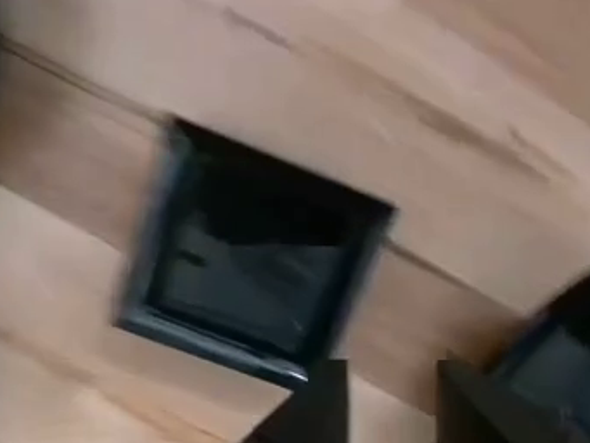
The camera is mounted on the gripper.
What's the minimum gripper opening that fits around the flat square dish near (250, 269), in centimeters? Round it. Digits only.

6

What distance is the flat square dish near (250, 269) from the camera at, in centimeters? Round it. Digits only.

16

